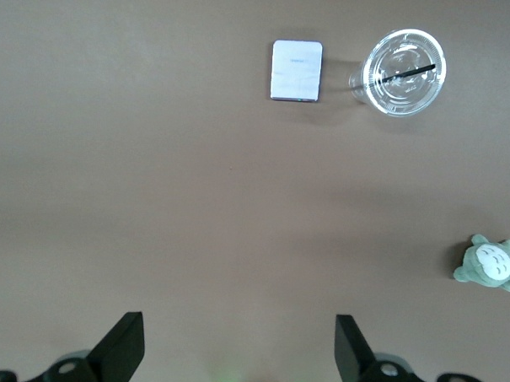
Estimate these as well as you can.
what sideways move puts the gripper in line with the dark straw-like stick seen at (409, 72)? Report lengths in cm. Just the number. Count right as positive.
+18.1
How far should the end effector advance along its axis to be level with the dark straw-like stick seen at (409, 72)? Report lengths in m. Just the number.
0.234
